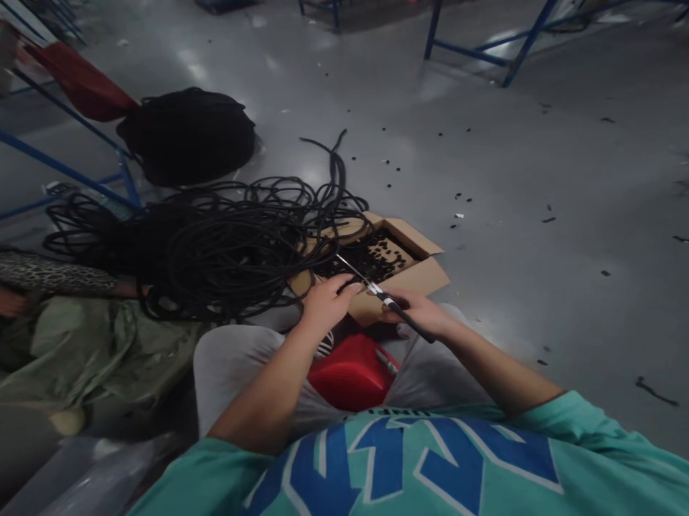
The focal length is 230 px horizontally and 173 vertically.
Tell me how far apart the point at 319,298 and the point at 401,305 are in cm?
11.5

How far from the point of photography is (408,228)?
3.445ft

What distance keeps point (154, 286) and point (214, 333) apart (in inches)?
36.14

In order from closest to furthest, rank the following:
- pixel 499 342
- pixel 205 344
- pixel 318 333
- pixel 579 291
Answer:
pixel 318 333 < pixel 205 344 < pixel 499 342 < pixel 579 291

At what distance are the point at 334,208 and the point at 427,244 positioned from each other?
517 millimetres

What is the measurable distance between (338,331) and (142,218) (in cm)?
108.6

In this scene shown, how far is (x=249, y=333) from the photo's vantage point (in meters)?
0.448

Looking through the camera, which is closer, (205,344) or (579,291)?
(205,344)

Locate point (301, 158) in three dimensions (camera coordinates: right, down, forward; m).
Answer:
(-0.271, -0.838, 1.471)

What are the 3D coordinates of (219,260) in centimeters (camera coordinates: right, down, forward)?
(-52.4, 1.5, 96.2)

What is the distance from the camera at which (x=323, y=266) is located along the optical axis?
1.020 meters

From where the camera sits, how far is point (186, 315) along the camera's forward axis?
996 mm

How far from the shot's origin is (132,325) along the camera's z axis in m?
0.888

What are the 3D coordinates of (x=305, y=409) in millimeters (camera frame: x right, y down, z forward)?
(-57, 300, 336)

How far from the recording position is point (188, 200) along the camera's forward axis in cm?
137.1

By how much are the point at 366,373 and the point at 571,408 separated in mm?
295

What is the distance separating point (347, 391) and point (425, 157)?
5.005ft

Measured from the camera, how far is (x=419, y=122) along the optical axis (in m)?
1.471

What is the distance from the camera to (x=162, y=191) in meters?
1.496

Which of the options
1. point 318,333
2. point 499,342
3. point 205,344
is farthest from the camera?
point 499,342

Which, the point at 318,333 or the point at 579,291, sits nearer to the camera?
the point at 318,333

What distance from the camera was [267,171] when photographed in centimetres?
144.0

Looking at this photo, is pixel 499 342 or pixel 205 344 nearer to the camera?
pixel 205 344
